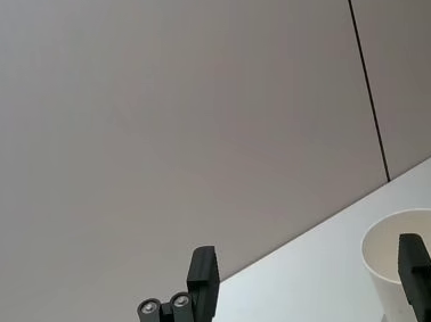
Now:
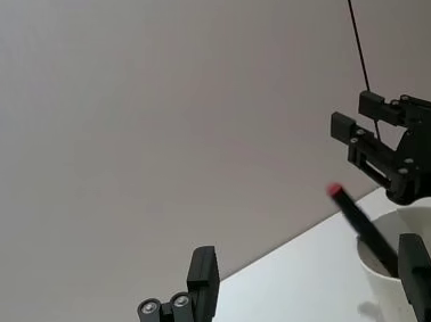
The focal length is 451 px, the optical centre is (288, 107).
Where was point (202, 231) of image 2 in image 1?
[204, 232]
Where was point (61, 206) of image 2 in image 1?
[62, 206]
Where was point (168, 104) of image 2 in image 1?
[169, 104]
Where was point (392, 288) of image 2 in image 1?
[393, 288]
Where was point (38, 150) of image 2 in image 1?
[39, 150]
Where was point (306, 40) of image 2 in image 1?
[307, 40]
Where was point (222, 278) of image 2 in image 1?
[223, 277]
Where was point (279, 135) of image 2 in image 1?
[281, 135]
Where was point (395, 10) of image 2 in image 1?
[395, 10]
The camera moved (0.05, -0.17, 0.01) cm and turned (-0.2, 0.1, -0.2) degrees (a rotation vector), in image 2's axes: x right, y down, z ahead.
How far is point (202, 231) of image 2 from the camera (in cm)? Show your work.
In image 1: (204, 232)
Lens distortion: small
With the camera's turn undone = (204, 232) rotated by (0.2, -0.1, 0.2) degrees = (203, 230)
Shift in x = 203 − 202 = 1 px, too small to triangulate
Depth by eye ≈ 51.9 cm
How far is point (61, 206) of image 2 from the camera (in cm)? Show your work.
In image 1: (62, 206)
Lens distortion: small
With the camera's turn undone = (62, 206) rotated by (0.2, -0.1, 0.2) degrees = (61, 204)
Shift in y = 204 − 206 = -2 px, too small to triangulate
Depth by eye ≈ 43.6 cm
